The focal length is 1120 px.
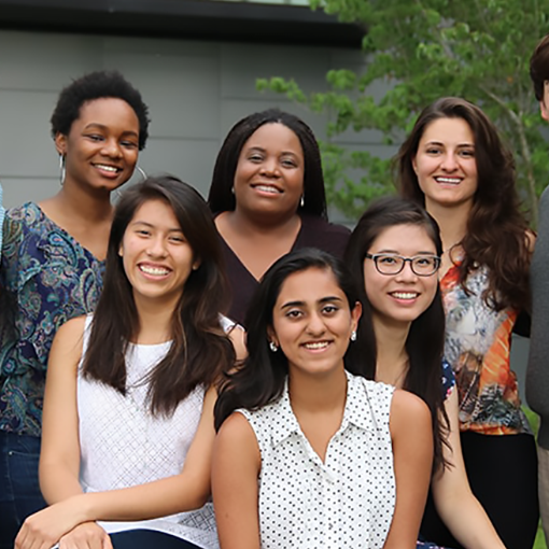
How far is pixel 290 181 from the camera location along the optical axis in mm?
4262

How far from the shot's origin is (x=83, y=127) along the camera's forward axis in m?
4.02

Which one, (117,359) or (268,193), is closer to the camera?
(117,359)

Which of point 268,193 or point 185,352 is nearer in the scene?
point 185,352

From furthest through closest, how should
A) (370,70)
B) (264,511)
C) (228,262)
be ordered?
(370,70) → (228,262) → (264,511)

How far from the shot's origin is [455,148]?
3.96 meters

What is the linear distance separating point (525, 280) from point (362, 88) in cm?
329

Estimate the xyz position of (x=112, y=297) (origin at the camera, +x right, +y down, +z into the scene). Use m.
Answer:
(-0.53, 0.08, 3.65)

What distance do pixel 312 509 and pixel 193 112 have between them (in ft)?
16.3

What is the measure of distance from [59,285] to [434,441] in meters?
1.33

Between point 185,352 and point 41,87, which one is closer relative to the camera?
point 185,352

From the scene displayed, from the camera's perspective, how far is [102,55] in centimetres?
759

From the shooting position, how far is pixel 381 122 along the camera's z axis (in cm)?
668

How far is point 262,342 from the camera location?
3.40 m

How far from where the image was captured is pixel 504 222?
3.99 metres

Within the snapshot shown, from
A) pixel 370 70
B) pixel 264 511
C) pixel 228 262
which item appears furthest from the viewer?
pixel 370 70

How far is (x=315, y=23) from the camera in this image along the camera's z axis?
7.74m

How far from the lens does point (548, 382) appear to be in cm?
372

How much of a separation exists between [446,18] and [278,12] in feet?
4.68

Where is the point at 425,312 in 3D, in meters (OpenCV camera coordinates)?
(0.49, 0.12, 3.66)

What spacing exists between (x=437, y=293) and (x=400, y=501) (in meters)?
0.75

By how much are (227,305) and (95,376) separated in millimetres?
506

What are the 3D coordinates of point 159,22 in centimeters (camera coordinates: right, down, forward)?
(-77, -170, 755)
